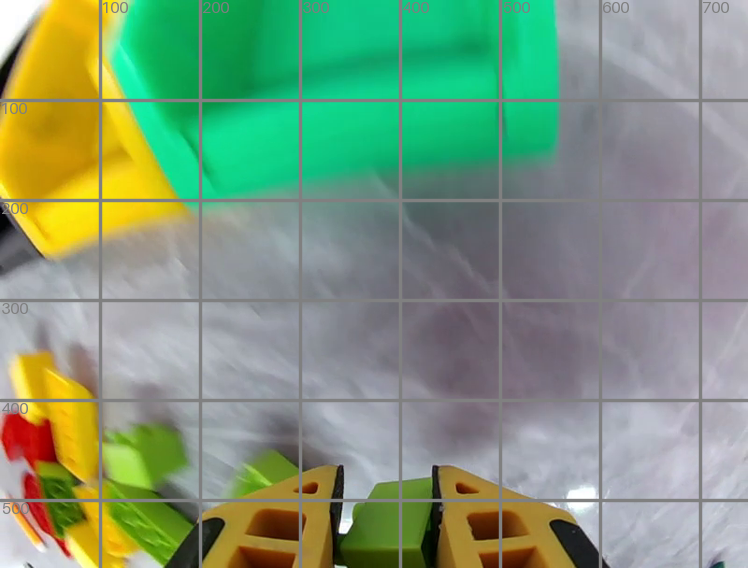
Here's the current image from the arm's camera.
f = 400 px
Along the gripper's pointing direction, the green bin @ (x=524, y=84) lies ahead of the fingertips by 1.6 inches.
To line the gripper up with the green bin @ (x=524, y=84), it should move 1.3 inches to the right and 3.6 inches up.
